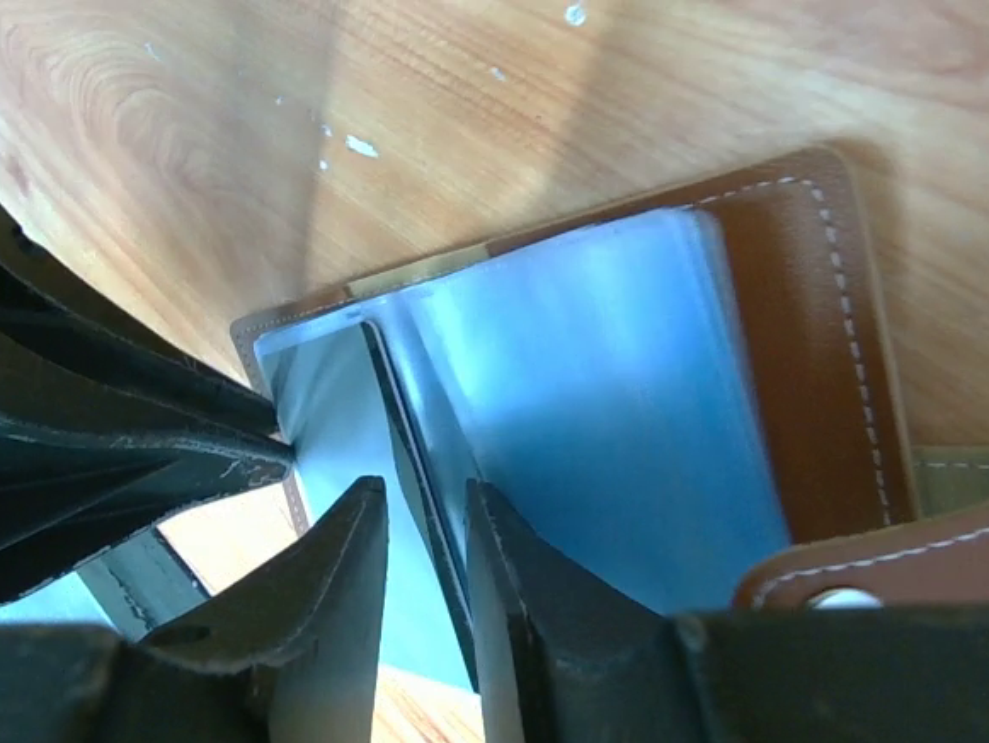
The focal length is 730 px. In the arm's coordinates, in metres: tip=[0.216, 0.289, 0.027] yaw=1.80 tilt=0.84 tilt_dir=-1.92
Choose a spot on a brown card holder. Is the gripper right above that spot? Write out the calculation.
Brown card holder: pixel (930, 524)
Where the gripper would land: (431, 477)
Error right in the image ≈ 0.086 m
Error up in the image ≈ 0.034 m, ignoring height (the point only appears below the landing spot because of the viewpoint)
Image right, in the arm's axes = (cos(yaw), sin(yaw)) = (cos(1.80), sin(1.80)) = (-0.227, 0.974)
Image up, in the arm's axes = (-sin(yaw), cos(yaw)) = (-0.974, -0.227)
Move = error right × image right + error up × image up = 0.086 × (-0.227, 0.974) + 0.034 × (-0.974, -0.227) = (-0.053, 0.076) m
New position = tip + move = (0.216, 0.289) + (-0.053, 0.076) = (0.163, 0.365) m
Length of the move = √((-0.053)² + 0.076²) = 0.093 m
Lined up (within 0.02 m)? 0.093 ≥ 0.02, so no
